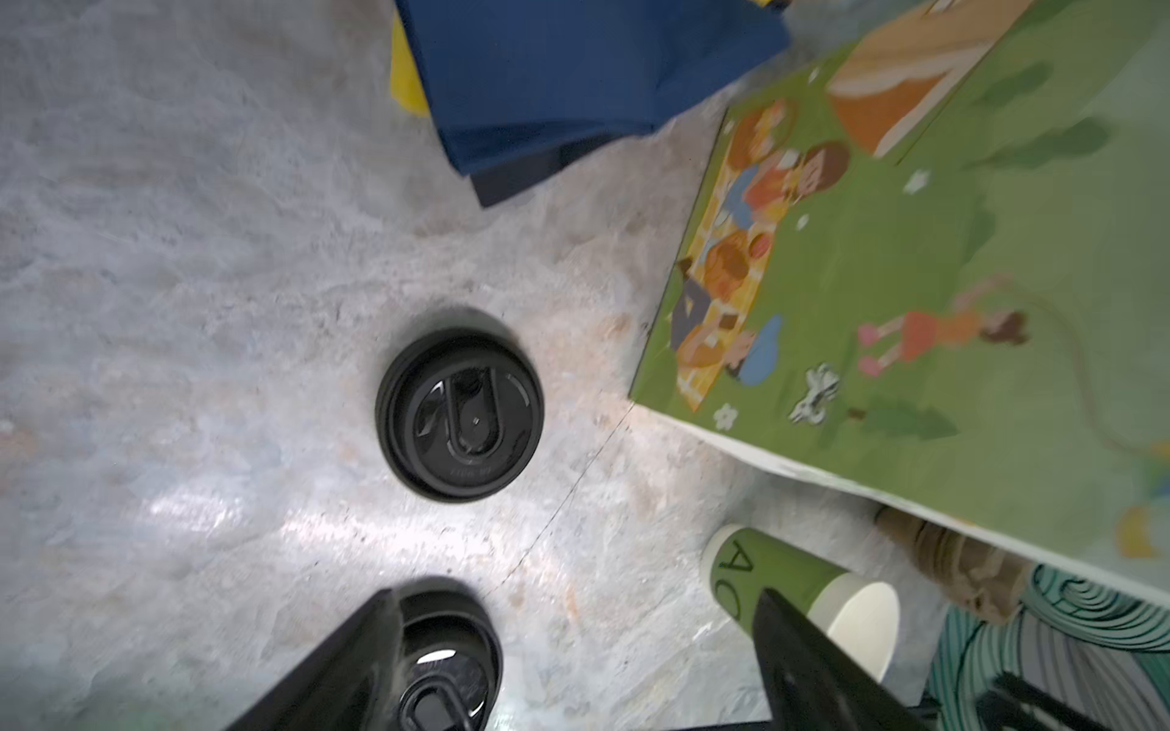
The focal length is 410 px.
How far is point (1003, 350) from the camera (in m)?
0.134
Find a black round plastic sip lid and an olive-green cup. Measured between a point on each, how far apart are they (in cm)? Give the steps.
Black round plastic sip lid: pixel (460, 402), depth ≈ 20.9 cm
Olive-green cup: pixel (749, 561), depth ≈ 30.4 cm
Gap across the image ≈ 22.0 cm
Depth gap = 30.4 − 20.9 = 9.5 cm
Distance = √(gap across the image² + depth gap²) = √(22.0² + 9.5²) = 24.0 cm
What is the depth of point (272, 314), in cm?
19.1
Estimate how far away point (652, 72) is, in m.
0.200
